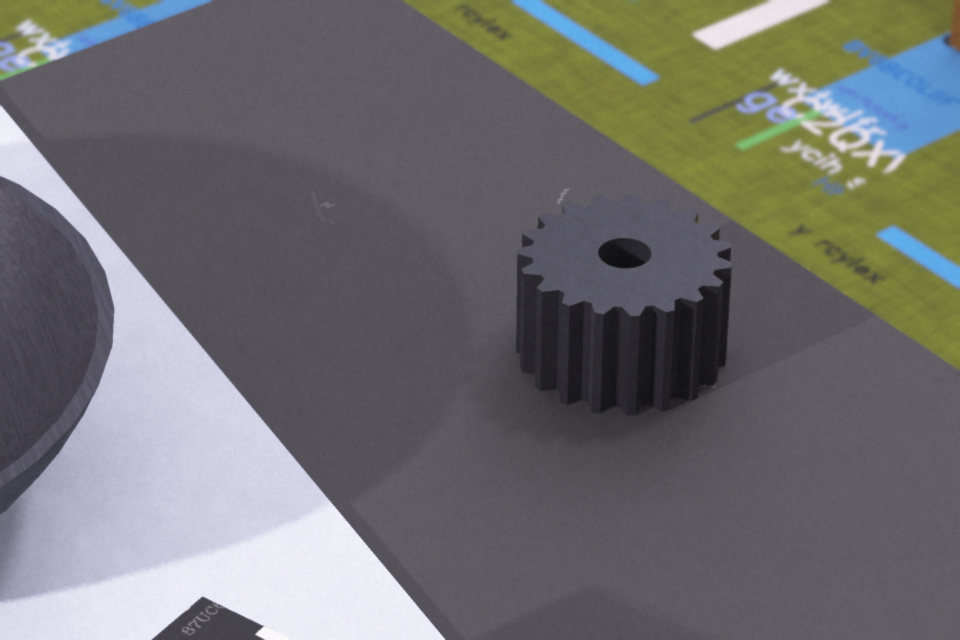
What's the camera's distance to the point at (94, 312)? Give it in centimeters. No need to be exact. -> 60
Would you say the gear seen at (623, 303) or the point at (655, 71) is farther from the camera? -> point at (655, 71)
Is the point at (347, 208) out past 100 centimeters from the camera? Write 1 for yes and 0 for no. -> 0
What is the Euclidean distance between the point at (655, 71) and the gear seen at (623, 303)? Give it in centimeters. No need to be exact. -> 166
